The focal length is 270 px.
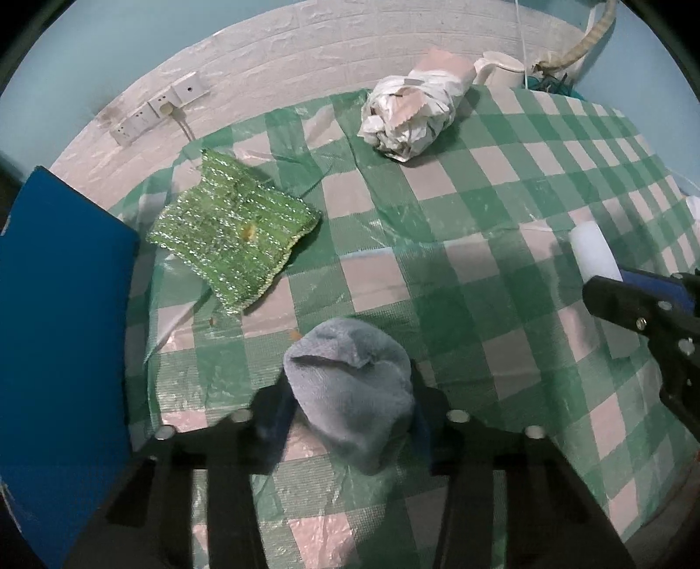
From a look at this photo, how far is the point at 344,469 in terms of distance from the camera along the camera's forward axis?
111mm

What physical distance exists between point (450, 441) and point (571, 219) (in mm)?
186

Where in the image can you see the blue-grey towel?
[350,389]

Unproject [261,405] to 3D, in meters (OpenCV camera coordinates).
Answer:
(-0.030, 0.038, 0.084)

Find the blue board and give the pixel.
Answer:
[61, 328]

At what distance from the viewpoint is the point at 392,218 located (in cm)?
15.5

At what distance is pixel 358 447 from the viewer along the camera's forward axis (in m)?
0.08

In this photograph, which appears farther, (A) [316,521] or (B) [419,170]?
(B) [419,170]

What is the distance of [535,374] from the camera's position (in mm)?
117

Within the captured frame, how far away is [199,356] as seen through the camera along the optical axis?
0.416ft

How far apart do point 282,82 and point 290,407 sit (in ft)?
2.55

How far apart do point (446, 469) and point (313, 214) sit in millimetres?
140

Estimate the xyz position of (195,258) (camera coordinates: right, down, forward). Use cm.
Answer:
(-8.7, -2.1, 13.4)

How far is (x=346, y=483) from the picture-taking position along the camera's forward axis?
0.353 feet

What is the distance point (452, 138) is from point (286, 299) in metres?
0.17

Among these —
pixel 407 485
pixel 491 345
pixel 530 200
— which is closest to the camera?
pixel 407 485

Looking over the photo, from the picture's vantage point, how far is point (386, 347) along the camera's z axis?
10.0 centimetres

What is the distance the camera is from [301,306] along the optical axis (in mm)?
141

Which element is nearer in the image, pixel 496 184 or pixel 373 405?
pixel 373 405
